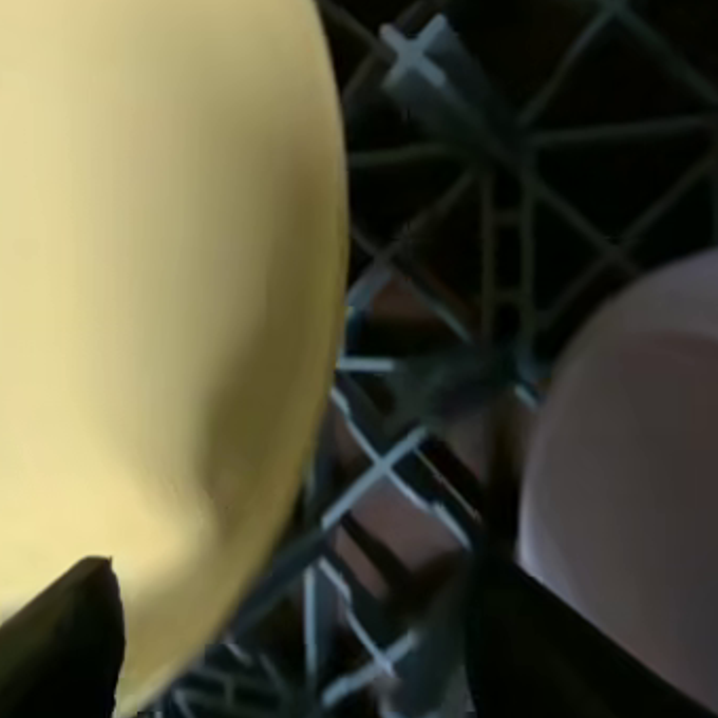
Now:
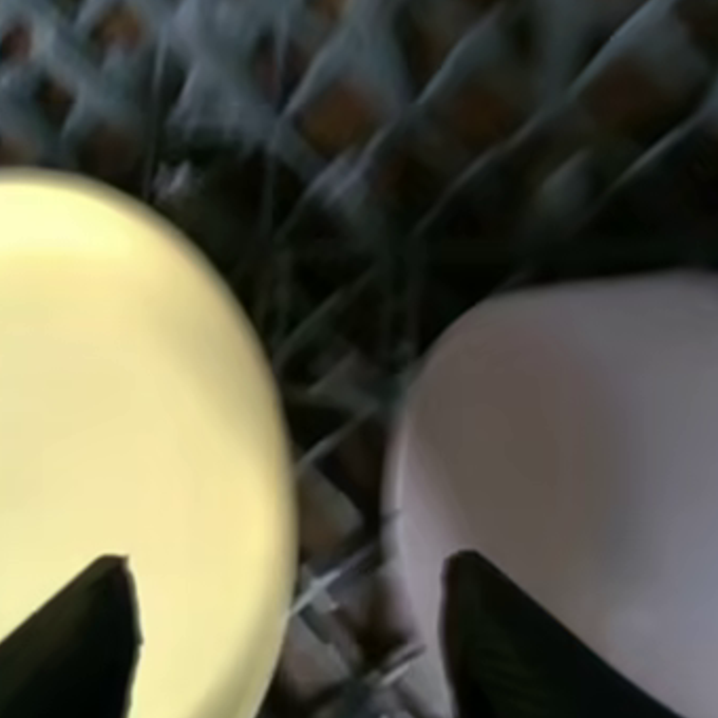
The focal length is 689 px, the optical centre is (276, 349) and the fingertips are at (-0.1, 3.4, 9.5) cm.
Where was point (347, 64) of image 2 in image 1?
out of view
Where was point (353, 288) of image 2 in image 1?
[440, 205]
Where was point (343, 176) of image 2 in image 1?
[412, 38]
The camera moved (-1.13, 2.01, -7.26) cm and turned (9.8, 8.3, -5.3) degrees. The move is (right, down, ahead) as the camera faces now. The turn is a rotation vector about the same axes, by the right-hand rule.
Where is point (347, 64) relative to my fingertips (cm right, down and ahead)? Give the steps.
Same point in image 1: out of view, so can't triangulate
Depth ≈ 27.7 cm
Right of the camera = (x − centre x) × depth ÷ focal length = (347 − 276) × 27.7 ÷ 689 = 2.9 cm
Down from the camera = (y − centre y) × depth ÷ focal length = (64 − 349) × 27.7 ÷ 689 = -11.5 cm
Offset = (right, down, depth) − fingertips = (2.9, -11.5, 27.7) − (-0.1, 3.4, 9.5) = (3.0, -14.9, 18.2) cm
Between the fingers? no
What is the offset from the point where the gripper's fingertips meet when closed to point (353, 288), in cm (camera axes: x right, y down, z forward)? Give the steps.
Same point in image 1: (440, 205)
Lens distortion: small
Corrected for the turn = (440, 205) rotated by (-9.8, -8.3, 5.3) degrees = (342, 337)
Shift in y = 337 − 288 = 49 px
Pixels from centre = 337 − 349 = -12 px
Depth = (focal length × move down − pixels from centre × move ahead) ÷ shift = (689 × 2.01 − (-12) × (-7.26)) ÷ 49 = (1384.89 − 87.12) ÷ 49 = 1297.77 ÷ 49 = 26.5 cm
Right of the camera = (x − centre x) × depth ÷ focal length = (353 − 276) × 26.5 ÷ 689 = 3.0 cm
Down from the camera = (y − centre y) × depth ÷ focal length = (288 − 349) × 26.5 ÷ 689 = -2.3 cm
Offset = (right, down, depth) − fingertips = (3.0, -2.3, 26.5) − (-0.1, 3.4, 9.5) = (3.1, -5.7, 17.0) cm
Between the fingers? no
